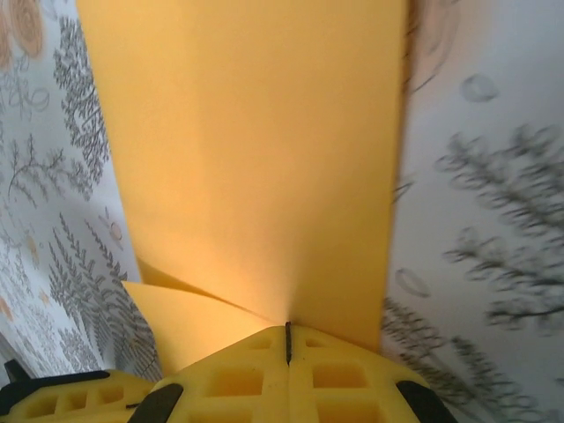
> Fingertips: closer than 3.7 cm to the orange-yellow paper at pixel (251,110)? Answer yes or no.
No.
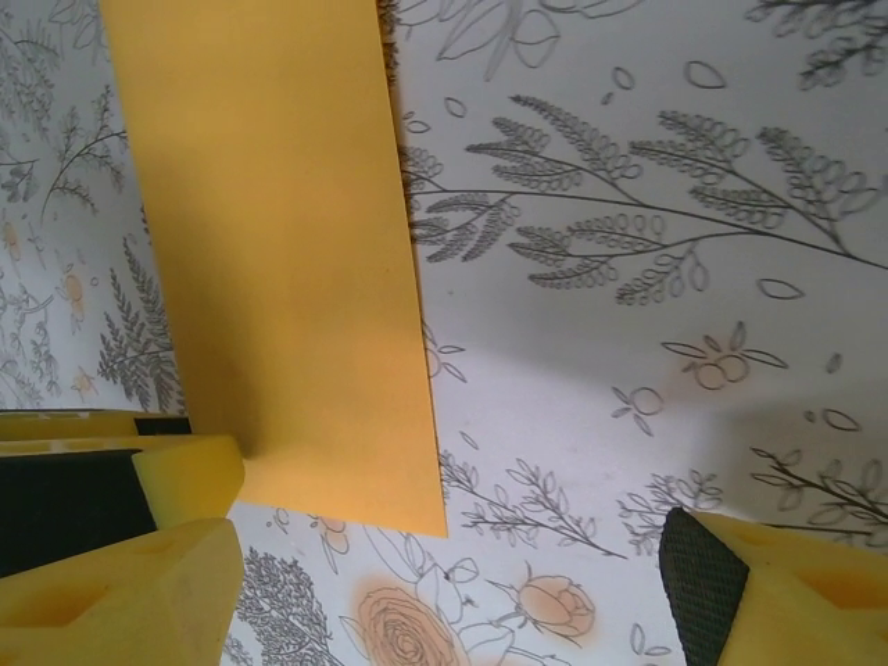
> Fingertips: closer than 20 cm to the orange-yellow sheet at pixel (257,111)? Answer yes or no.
Yes.
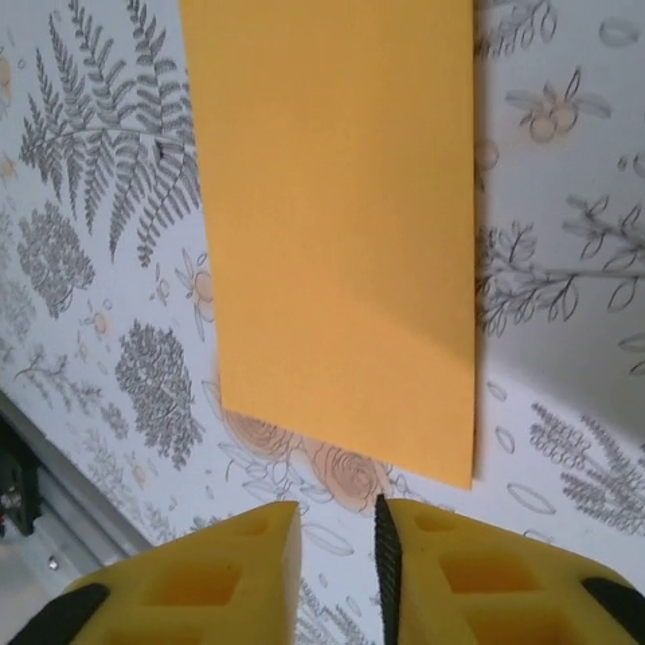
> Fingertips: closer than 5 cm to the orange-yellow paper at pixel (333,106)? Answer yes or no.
No.
